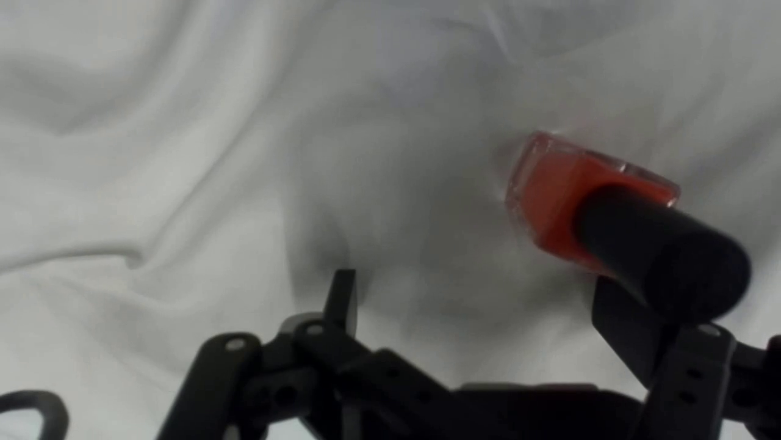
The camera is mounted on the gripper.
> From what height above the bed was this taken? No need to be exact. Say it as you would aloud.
Fifteen centimetres.
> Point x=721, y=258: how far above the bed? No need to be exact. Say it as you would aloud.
Eight centimetres.
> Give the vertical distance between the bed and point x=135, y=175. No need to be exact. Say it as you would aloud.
Zero centimetres.
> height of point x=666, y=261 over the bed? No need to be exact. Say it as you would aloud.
Seven centimetres.
